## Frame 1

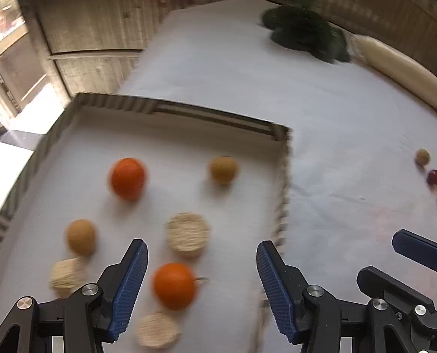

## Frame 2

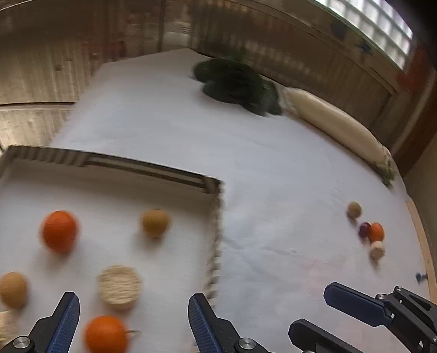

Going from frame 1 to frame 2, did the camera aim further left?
no
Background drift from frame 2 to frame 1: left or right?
right
